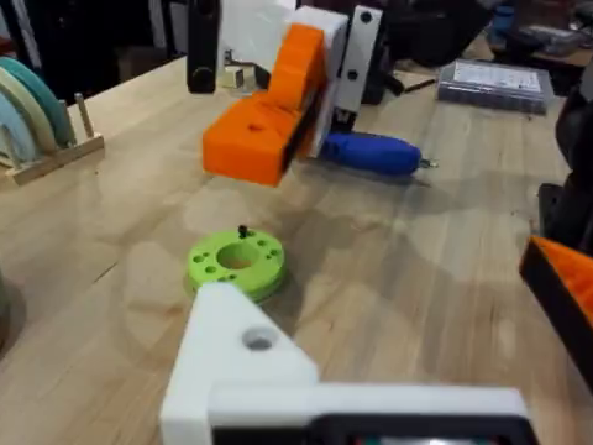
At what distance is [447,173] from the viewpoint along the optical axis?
1.901ft

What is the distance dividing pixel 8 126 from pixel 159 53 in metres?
1.55

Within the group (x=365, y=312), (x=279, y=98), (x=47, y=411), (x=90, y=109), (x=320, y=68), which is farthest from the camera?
(x=90, y=109)

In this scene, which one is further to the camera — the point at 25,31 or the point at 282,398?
the point at 25,31

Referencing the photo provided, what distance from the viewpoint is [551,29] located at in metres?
1.26

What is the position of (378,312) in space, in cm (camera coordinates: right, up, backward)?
(7.0, -7.6, -38.0)

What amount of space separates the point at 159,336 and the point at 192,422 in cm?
26.1

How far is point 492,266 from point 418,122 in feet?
1.15

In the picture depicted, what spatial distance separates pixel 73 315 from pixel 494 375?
33.3cm

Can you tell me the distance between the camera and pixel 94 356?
340mm

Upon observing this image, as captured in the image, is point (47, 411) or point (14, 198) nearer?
point (47, 411)

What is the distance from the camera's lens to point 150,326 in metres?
0.36

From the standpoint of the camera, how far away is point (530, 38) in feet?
3.87

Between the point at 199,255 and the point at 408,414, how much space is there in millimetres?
327

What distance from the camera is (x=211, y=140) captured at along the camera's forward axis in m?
0.21

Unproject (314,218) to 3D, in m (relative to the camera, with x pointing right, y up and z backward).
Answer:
(0.020, 0.005, -0.490)

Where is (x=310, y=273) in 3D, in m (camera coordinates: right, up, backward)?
(0.014, -0.048, -0.417)

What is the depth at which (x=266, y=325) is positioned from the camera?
0.14 meters

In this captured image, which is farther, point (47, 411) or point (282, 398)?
point (47, 411)

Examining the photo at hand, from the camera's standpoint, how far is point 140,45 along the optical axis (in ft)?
6.74

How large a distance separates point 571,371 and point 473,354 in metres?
0.07

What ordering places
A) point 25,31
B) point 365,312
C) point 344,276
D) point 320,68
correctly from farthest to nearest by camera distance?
point 25,31 > point 344,276 > point 365,312 > point 320,68

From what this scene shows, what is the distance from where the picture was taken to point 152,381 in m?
0.32
